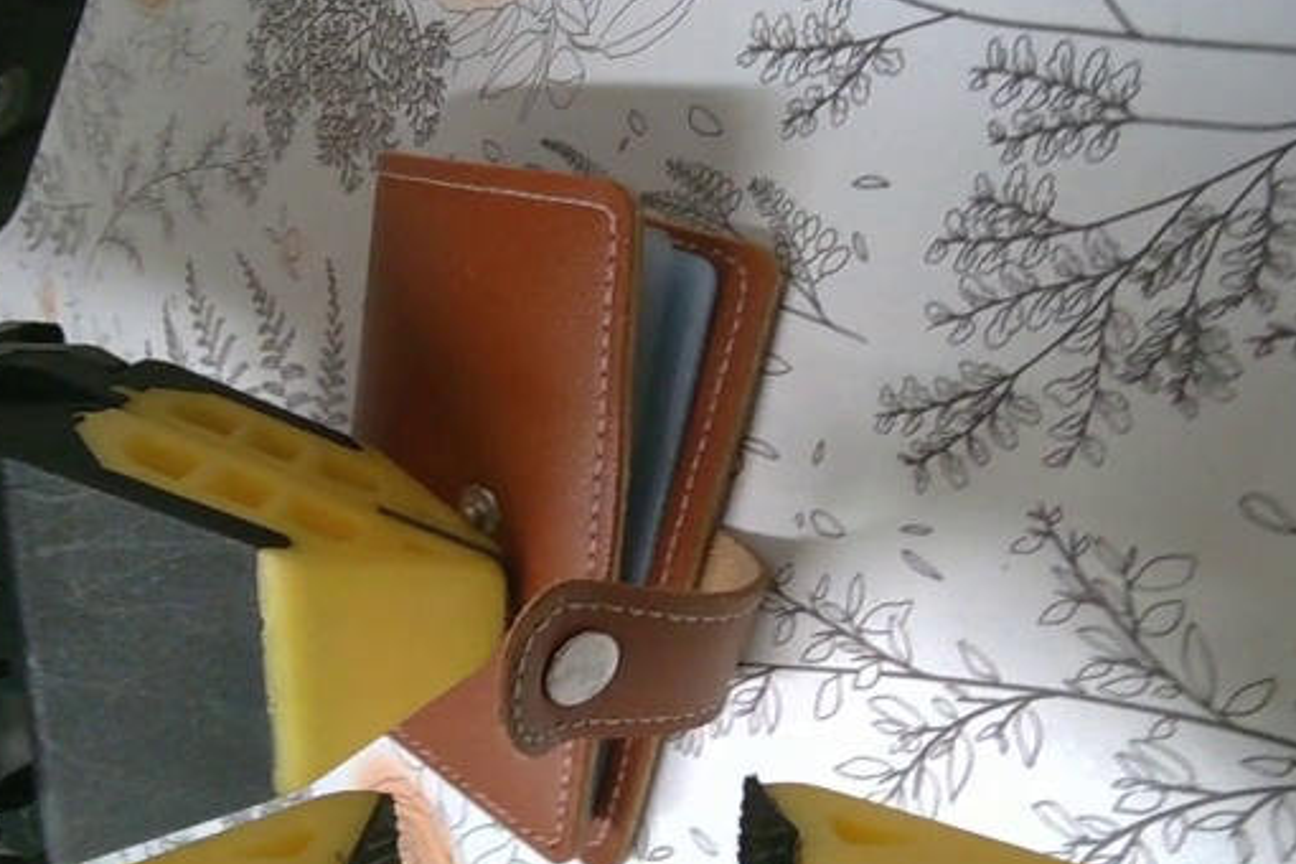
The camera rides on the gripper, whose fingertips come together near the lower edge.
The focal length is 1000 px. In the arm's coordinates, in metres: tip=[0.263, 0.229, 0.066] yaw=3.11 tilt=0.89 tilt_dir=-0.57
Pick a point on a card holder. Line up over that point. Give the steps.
Card holder: at (501, 430)
Going straight down, the gripper lands at: (871, 710)
Gap right in the picture ≈ -0.048 m
Gap up in the picture ≈ 0.037 m
Picture right, in the arm's axes = (cos(yaw), sin(yaw)) = (cos(3.11), sin(3.11)) = (-1.000, 0.032)
Picture up, in the arm's axes = (-sin(yaw), cos(yaw)) = (-0.032, -1.000)
Move = gap right × picture right + gap up × picture up = -0.048 × (-1.000, 0.032) + 0.037 × (-0.032, -1.000) = (0.047, -0.039) m
New position = tip + move = (0.263, 0.229) + (0.047, -0.039) = (0.310, 0.190) m
Length of the move = √(0.047² + (-0.039)²) = 0.061 m
Lined up before the move (within 0.02 m)? 0.061 ≥ 0.02, so no
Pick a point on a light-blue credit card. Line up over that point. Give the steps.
Light-blue credit card: at (672, 392)
Going straight down, the gripper lands at: (871, 710)
Gap right in the picture ≈ -0.022 m
Gap up in the picture ≈ 0.043 m
Picture right, in the arm's axes = (cos(yaw), sin(yaw)) = (cos(3.11), sin(3.11)) = (-1.000, 0.032)
Picture up, in the arm's axes = (-sin(yaw), cos(yaw)) = (-0.032, -1.000)
Move = gap right × picture right + gap up × picture up = -0.022 × (-1.000, 0.032) + 0.043 × (-0.032, -1.000) = (0.021, -0.044) m
New position = tip + move = (0.263, 0.229) + (0.021, -0.044) = (0.284, 0.185) m
Length of the move = √(0.021² + (-0.044)²) = 0.049 m
Lined up before the move (within 0.02 m)? 0.049 ≥ 0.02, so no
